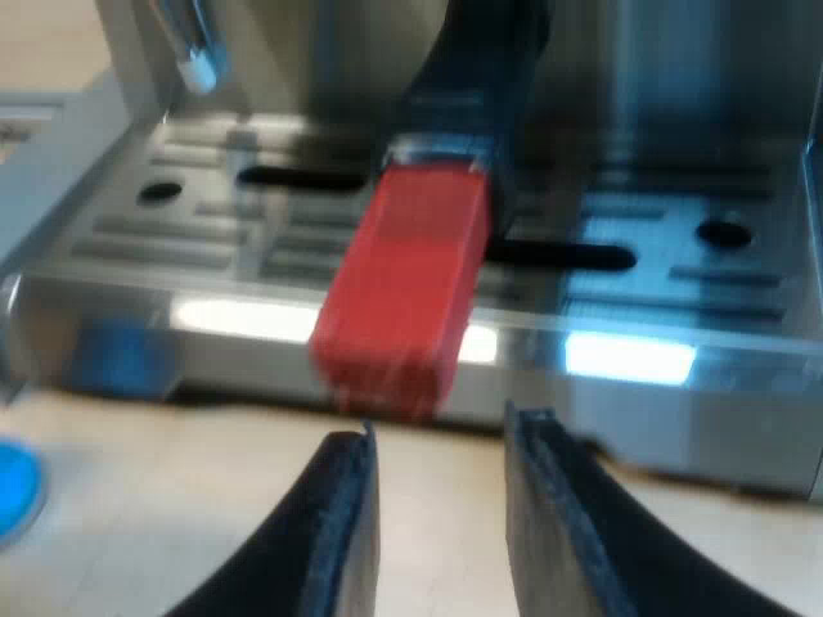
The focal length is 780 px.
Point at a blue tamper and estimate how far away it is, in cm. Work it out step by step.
Location: (13, 482)
Opposite edges: (23, 445), (23, 532)
Size in pixels = 532 - 445 = 87 px
Real size: about 3.2 cm
Distance = focal length * real size / size in pixels = 780 * 3.2 / 87 = 28.7 cm
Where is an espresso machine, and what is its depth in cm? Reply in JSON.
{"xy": [720, 321], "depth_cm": 24.6}
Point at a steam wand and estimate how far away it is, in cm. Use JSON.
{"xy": [193, 52], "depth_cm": 33.9}
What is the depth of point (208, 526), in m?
0.276
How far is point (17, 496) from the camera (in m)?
0.280
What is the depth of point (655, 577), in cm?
7.4
